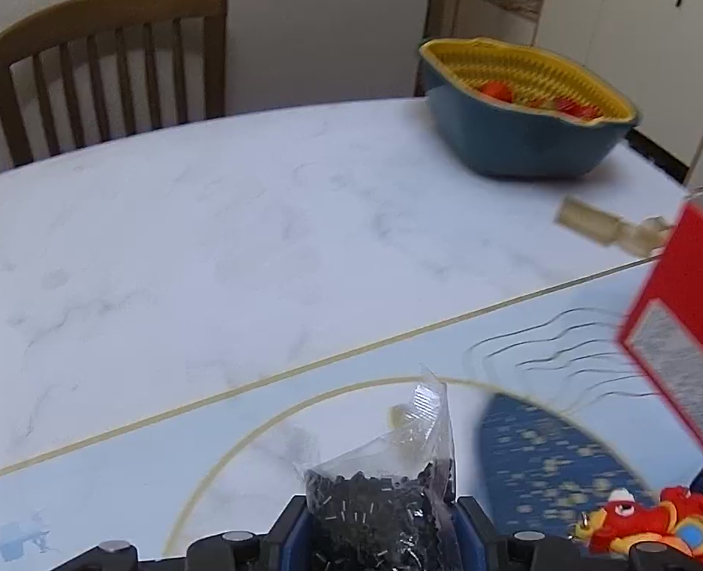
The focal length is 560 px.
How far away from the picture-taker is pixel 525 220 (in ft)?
1.376

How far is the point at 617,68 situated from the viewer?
6.865 ft

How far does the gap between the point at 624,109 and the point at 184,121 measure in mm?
888

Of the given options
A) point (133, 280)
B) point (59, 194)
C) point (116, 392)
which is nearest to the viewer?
point (116, 392)

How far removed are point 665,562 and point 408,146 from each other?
0.442 meters

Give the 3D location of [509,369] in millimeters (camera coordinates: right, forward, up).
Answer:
(88, 304, -46)

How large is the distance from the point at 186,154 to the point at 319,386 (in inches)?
10.44

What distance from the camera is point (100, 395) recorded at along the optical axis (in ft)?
0.890

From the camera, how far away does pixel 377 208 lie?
16.19 inches

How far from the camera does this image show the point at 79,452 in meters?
0.245

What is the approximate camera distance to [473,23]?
2.815 metres

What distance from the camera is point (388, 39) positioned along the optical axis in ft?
4.218

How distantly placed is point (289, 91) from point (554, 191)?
937 mm

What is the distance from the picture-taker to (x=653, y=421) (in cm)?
28.3

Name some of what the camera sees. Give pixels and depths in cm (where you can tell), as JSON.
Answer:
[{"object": "toy", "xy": [671, 529]}, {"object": "white marble table", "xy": [127, 236], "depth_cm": 37.0}, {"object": "patterned mat", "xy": [89, 476], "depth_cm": 23.5}]

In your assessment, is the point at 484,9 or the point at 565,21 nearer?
the point at 565,21

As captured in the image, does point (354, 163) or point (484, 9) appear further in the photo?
point (484, 9)

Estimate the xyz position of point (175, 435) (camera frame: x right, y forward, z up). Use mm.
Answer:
(-86, 257, -70)
